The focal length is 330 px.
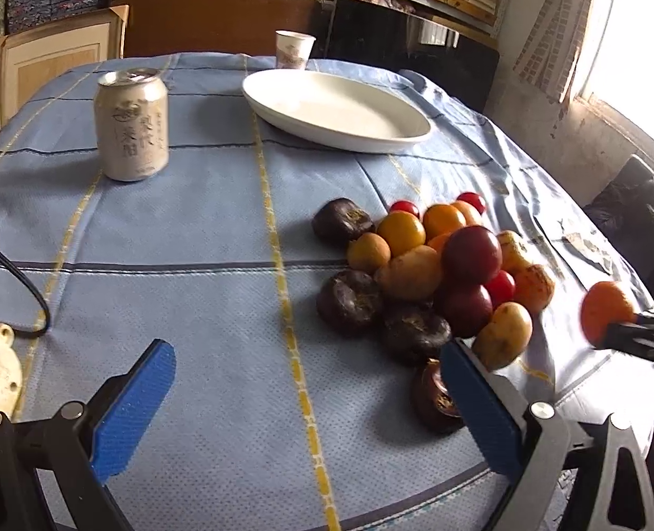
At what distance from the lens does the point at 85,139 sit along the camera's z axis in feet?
0.87

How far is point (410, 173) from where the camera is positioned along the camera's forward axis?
0.35 m

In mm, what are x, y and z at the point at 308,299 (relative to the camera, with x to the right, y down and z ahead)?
(-11, 21, 201)

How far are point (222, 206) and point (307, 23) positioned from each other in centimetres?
128.5

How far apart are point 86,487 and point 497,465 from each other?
0.09 meters

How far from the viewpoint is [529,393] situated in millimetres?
168

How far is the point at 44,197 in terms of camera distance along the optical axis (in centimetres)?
19.6

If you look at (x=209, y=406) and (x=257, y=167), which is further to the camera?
(x=257, y=167)

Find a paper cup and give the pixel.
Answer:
(293,47)

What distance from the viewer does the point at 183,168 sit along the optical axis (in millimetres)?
265

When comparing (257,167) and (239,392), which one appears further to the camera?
(257,167)

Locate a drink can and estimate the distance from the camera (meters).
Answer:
(132, 123), 0.197 meters

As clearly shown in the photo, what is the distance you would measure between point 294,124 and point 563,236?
14.92 inches

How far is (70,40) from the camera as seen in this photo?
2.378 feet

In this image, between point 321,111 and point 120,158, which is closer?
point 120,158

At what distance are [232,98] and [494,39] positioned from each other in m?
1.76

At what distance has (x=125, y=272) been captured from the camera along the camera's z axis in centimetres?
17.9

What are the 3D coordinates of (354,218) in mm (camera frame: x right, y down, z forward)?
(21, -35, 240)

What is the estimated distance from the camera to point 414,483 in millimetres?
123
